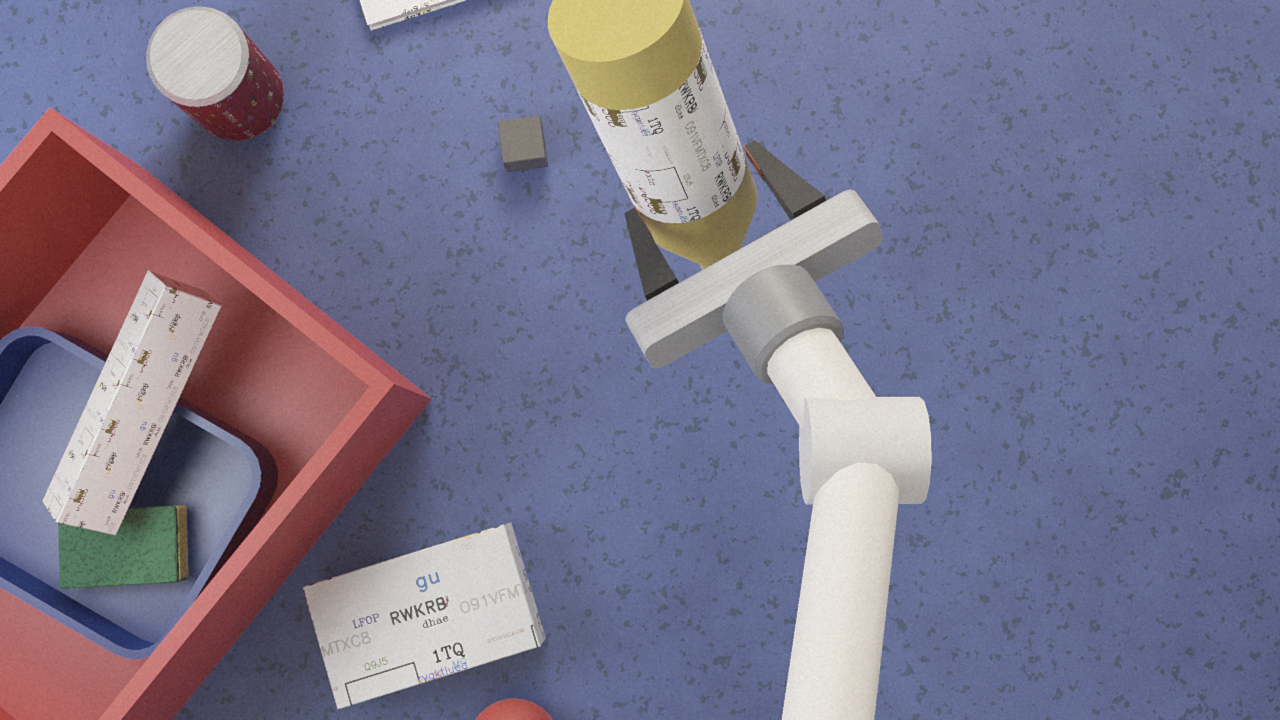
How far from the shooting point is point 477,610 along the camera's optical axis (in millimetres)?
1019

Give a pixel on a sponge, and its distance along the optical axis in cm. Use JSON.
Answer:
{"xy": [127, 552], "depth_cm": 104.6}

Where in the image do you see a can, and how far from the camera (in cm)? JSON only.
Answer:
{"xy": [215, 73], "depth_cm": 100.2}

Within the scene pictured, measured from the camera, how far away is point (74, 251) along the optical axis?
1086 mm

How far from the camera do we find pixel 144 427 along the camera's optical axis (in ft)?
3.298

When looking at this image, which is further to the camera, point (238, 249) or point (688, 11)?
point (238, 249)

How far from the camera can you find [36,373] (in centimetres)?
108.7

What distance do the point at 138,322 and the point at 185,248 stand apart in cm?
12.2

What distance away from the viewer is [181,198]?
3.622 feet

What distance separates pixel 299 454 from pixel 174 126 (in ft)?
0.925

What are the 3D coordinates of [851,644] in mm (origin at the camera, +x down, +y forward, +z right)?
(136, 664, 101)

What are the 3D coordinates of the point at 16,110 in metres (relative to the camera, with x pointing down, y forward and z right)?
(-0.199, 1.111, -0.498)

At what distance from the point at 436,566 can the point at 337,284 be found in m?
0.242

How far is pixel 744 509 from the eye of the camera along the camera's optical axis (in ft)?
3.559

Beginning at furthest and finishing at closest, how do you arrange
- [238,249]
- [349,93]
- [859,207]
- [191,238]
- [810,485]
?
[349,93] > [238,249] > [191,238] > [859,207] > [810,485]

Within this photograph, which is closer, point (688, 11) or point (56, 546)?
point (688, 11)

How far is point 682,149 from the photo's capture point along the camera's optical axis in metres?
0.791

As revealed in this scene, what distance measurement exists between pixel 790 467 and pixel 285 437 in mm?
395

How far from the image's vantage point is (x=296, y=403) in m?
1.088
